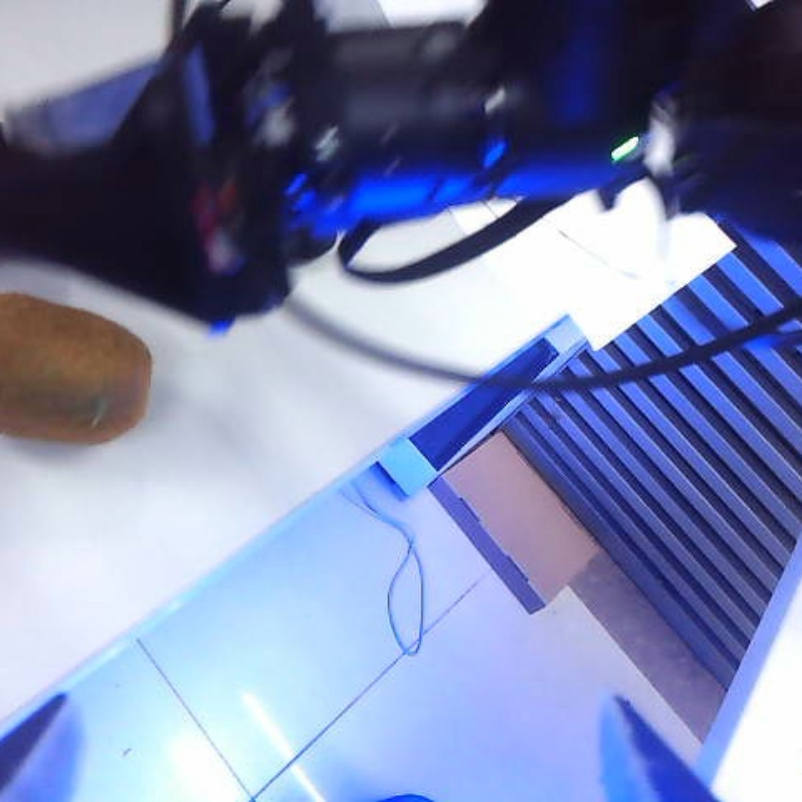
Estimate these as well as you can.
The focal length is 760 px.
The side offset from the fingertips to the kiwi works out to five inches to the left.
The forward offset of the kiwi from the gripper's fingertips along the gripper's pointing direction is seven inches.
